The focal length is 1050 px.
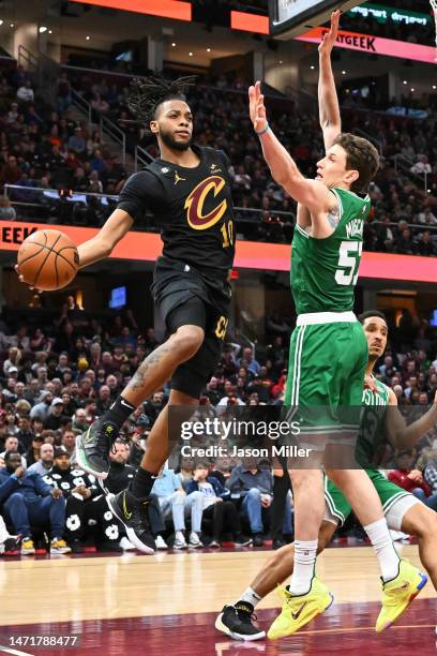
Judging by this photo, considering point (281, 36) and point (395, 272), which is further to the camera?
point (395, 272)

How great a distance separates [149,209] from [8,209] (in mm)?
14913

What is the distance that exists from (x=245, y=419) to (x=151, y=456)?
876 centimetres

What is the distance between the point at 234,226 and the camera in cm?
634

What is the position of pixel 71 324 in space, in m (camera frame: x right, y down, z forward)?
(-3.16, -0.08, 22.61)

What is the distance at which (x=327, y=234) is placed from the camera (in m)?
5.44

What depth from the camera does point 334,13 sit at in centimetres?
710

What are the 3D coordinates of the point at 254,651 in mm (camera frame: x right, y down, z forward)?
(193, 1734, 5660)

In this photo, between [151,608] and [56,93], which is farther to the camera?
[56,93]

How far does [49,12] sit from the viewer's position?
29359mm

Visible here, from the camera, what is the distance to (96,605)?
7895 millimetres

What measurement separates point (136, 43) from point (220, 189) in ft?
89.4

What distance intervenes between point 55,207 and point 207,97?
9801mm

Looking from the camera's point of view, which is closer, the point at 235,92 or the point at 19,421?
the point at 19,421

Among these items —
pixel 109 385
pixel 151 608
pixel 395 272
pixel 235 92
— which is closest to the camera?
pixel 151 608

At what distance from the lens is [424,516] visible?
5844mm

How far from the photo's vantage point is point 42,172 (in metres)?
22.8

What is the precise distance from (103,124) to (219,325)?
2211 cm

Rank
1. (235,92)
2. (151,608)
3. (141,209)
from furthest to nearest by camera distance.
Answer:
(235,92)
(151,608)
(141,209)

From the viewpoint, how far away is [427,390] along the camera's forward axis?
75.3 ft

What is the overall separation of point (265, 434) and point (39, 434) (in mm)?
6405

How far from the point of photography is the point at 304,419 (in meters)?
5.41

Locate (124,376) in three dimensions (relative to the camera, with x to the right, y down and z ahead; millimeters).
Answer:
(-1738, 904, 19547)
